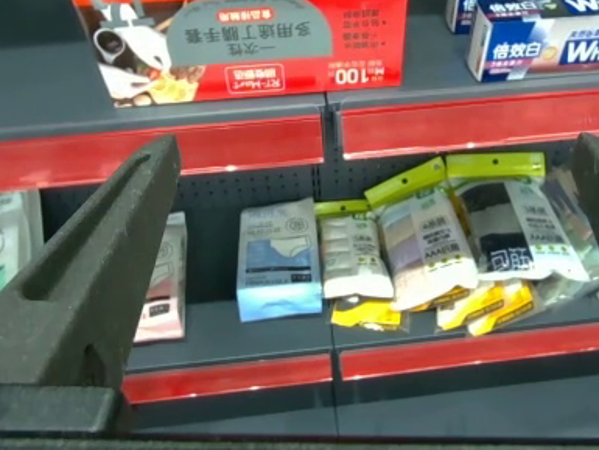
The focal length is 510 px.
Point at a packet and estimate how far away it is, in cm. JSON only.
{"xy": [357, 276], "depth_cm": 77.1}
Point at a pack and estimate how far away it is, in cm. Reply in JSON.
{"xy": [277, 239], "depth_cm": 79.8}
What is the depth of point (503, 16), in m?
0.41
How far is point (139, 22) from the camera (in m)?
0.36
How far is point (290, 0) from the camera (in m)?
0.37
